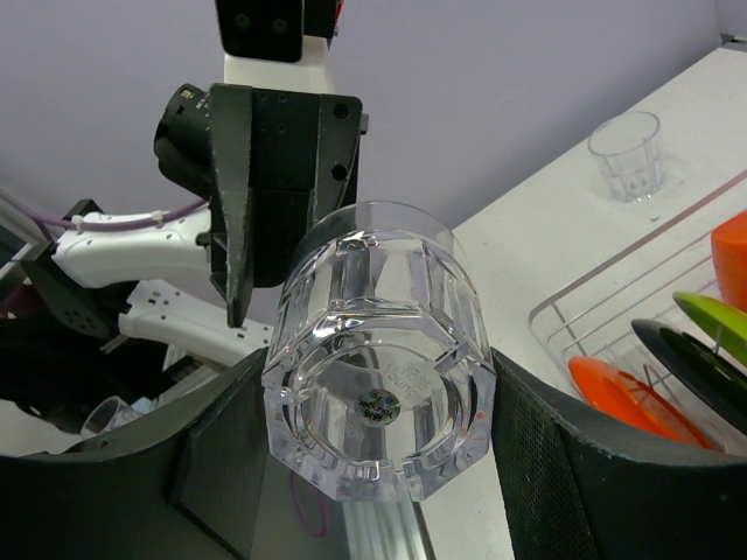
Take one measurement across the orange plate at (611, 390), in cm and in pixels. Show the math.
Physical size ≈ 12.1 cm
Opposite edges: (570, 368), (711, 443)
Size in pixels = √((711 − 570)² + (443 − 368)²) = 160 px
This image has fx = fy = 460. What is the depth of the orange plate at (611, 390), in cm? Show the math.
Depth = focal length × physical size ÷ size in pixels = 460 × 12.1 ÷ 160 = 34.8 cm
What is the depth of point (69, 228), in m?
0.433
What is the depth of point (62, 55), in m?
0.581
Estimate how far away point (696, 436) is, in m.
0.344
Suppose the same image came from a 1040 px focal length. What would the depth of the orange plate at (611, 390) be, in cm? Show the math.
Depth = focal length × physical size ÷ size in pixels = 1040 × 12.1 ÷ 160 = 78.7 cm
